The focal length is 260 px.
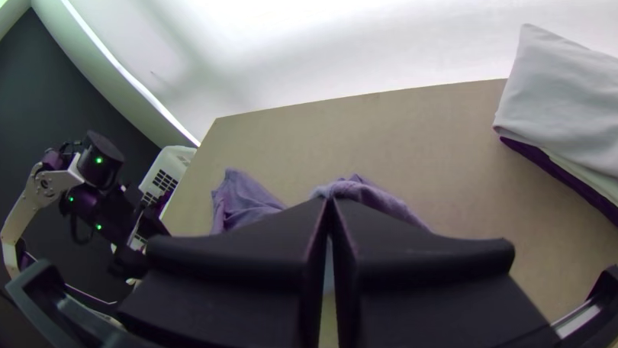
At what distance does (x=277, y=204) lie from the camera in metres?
0.496

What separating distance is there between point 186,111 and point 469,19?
105.3 cm

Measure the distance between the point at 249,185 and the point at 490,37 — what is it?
1.902 ft

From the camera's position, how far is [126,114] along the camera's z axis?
132.8 cm

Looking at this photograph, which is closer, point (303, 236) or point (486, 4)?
point (303, 236)

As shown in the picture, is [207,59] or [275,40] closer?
[275,40]

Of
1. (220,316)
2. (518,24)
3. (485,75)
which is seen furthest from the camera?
(485,75)

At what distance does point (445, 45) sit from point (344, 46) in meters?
0.214

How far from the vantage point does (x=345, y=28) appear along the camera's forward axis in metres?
0.464

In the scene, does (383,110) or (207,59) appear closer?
(383,110)

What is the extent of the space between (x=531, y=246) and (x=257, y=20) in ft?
2.147

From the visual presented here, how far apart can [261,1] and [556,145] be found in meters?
0.576

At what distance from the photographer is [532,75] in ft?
0.707

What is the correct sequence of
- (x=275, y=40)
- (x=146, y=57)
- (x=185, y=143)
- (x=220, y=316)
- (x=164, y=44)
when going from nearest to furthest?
(x=220, y=316)
(x=275, y=40)
(x=164, y=44)
(x=146, y=57)
(x=185, y=143)

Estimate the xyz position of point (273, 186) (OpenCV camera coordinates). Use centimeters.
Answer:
(-7.3, 2.7, 53.7)

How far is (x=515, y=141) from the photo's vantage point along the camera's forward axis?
0.280 meters

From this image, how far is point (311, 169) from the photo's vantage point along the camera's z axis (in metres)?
0.506

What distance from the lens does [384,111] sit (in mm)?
478

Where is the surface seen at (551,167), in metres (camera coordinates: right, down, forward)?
(0.313, 0.008, 0.233)

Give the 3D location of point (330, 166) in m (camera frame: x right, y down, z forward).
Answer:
(0.040, -0.013, 0.481)

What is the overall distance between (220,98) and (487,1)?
817 mm

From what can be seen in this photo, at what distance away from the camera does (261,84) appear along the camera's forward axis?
70.7cm

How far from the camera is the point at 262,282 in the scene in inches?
1.62
